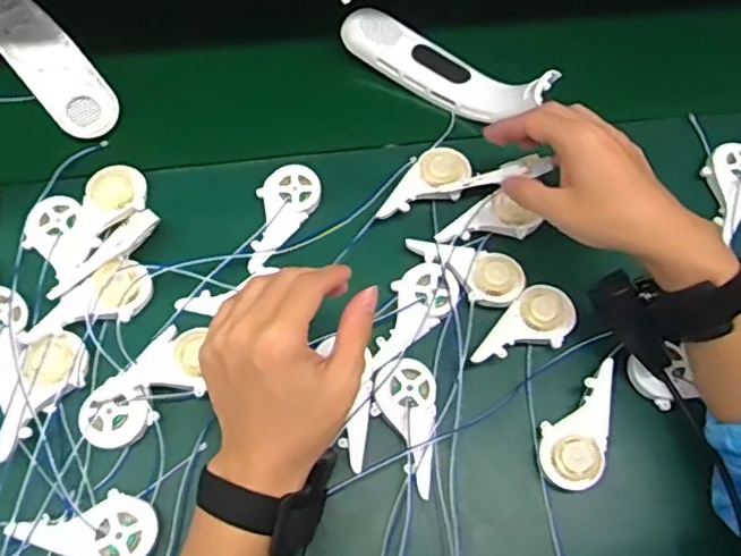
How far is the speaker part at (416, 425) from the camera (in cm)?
45.0
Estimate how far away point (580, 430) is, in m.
0.444
